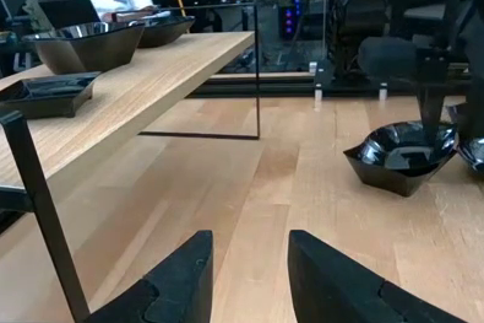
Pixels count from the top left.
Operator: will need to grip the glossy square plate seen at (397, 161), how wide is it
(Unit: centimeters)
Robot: 10.7 centimeters.
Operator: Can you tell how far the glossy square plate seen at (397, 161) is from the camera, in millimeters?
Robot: 410 millimeters.
